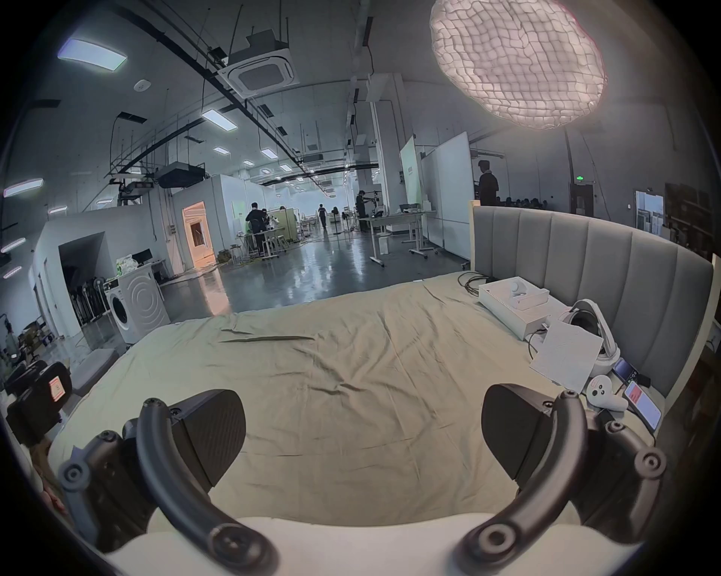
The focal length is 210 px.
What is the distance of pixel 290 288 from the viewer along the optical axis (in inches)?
114.05

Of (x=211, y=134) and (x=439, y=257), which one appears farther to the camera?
(x=211, y=134)

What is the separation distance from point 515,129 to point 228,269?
10.093 meters

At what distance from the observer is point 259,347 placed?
2.199 feet

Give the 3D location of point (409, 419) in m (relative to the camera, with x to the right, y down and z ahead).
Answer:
(0.098, 0.260, 0.365)

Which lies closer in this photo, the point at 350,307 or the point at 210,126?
the point at 350,307

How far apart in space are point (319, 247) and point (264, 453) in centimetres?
540.2

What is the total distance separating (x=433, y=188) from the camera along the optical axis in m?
3.431

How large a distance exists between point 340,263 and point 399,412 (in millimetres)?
3465

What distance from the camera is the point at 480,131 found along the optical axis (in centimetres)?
564.1

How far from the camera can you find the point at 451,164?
2578 mm

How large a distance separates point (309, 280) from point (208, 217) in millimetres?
5467

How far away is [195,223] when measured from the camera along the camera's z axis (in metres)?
5.852

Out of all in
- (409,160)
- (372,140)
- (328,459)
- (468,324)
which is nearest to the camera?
(328,459)

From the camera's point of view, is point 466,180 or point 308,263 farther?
point 308,263

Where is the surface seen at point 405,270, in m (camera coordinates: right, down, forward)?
(0.618, -0.250, 2.899)

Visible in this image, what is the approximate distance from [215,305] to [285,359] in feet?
9.378

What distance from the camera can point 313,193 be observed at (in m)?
6.510

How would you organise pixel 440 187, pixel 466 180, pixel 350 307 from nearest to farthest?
pixel 350 307 < pixel 466 180 < pixel 440 187

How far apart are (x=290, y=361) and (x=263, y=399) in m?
0.156

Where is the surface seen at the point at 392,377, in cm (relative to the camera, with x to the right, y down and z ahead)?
(7.8, 21.6, 48.5)

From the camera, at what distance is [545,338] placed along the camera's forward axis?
0.416 metres

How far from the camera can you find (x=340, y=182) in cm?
650.3
